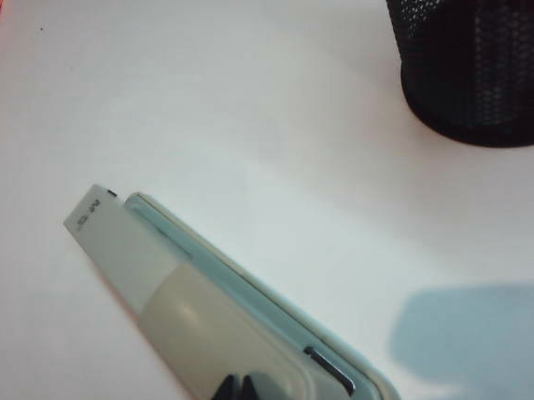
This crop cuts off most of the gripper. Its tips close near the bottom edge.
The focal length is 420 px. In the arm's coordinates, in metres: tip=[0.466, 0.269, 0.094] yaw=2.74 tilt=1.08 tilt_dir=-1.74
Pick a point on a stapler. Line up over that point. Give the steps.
Stapler: at (226, 327)
Going straight down, the gripper lands at: (257, 391)
Gap right in the picture ≈ -0.012 m
Gap up in the picture ≈ 0.016 m
Picture right, in the arm's axes = (cos(yaw), sin(yaw)) = (cos(2.74), sin(2.74)) = (-0.920, 0.391)
Picture up, in the arm's axes = (-sin(yaw), cos(yaw)) = (-0.391, -0.920)
Move = gap right * picture right + gap up * picture up = -0.012 * (-0.920, 0.391) + 0.016 * (-0.391, -0.920) = (0.005, -0.019) m
Target = tip + move = (0.466, 0.269) + (0.005, -0.019) = (0.471, 0.250) m
Distance to move = sqrt(0.005^2 + (-0.019)^2) = 0.01965 m
Lined up before the move (within 0.02 m)? 0.01965 < 0.02, so yes
